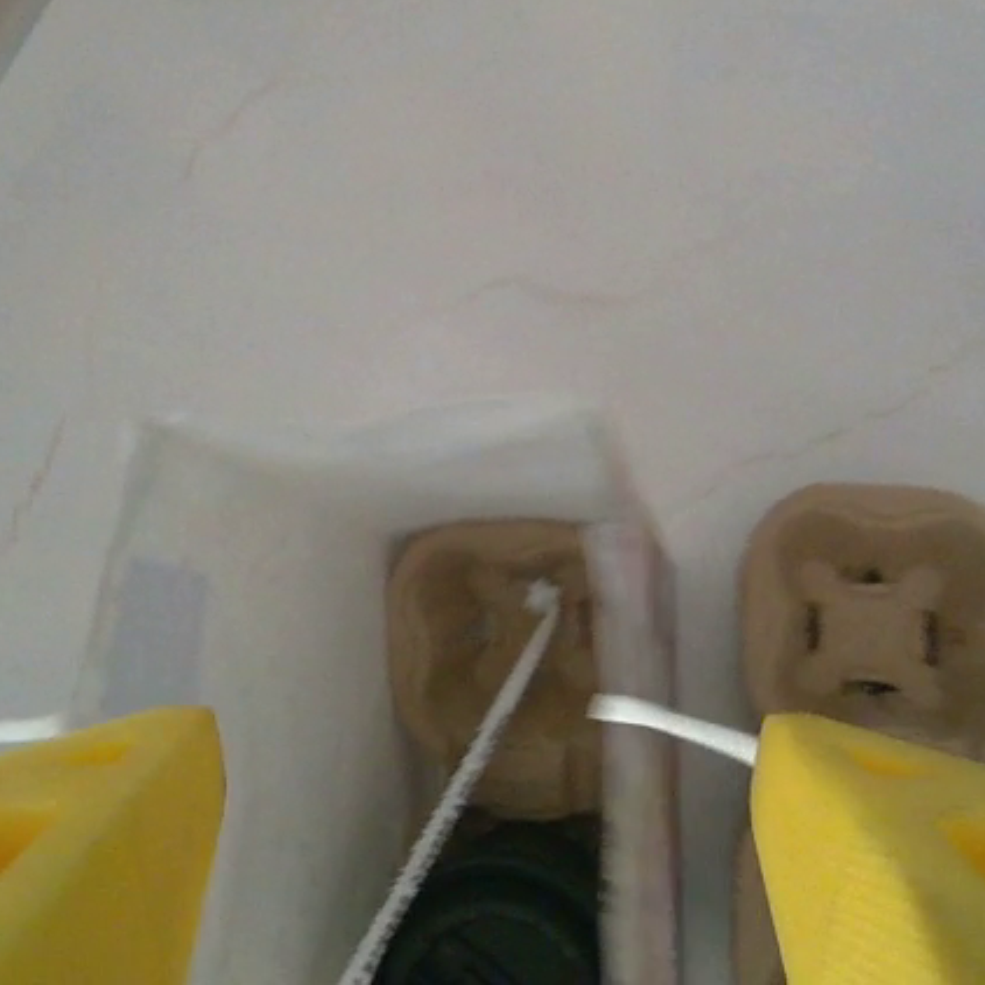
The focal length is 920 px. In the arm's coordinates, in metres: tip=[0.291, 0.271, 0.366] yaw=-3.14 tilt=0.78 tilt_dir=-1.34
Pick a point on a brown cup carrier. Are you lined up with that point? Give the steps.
Brown cup carrier: at (493, 671)
Going straight down, the gripper lands at: (652, 714)
Error right in the image ~ -0.065 m
Error up in the image ~ 0.018 m
Image right, in the arm's axes = (cos(yaw), sin(yaw)) = (cos(-3.14), sin(-3.14)) = (-1.000, -0.002)
Image up, in the arm's axes = (-sin(yaw), cos(yaw)) = (0.002, -1.000)
Move = error right * image right + error up * image up = -0.065 * (-1.000, -0.002) + 0.018 * (0.002, -1.000) = (0.065, -0.018) m
New position = tip + move = (0.291, 0.271) + (0.065, -0.018) = (0.356, 0.253) m
Distance to move = sqrt(0.065**2 + (-0.018)**2) = 0.067 m
Lined up (within 0.02 m)? 0.067 >= 0.02, so no
